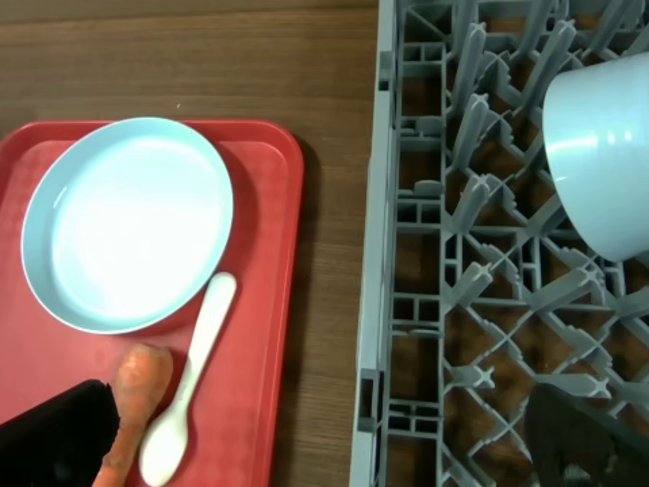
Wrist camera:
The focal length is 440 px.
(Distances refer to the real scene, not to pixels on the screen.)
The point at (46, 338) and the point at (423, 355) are 29.8 cm apart.
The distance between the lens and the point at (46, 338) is 35.0 cm.
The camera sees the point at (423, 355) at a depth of 30.6 cm.
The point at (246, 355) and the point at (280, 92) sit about 22.9 cm from each other.
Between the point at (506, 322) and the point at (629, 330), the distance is 8.1 cm.
